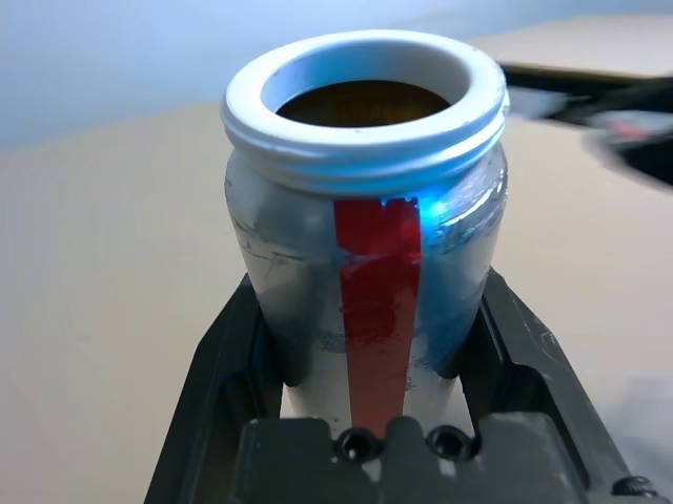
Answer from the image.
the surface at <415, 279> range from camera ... 68 mm
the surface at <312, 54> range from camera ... 81 mm
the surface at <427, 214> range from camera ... 62 mm
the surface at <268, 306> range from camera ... 84 mm
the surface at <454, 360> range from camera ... 94 mm
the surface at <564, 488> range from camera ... 55 mm
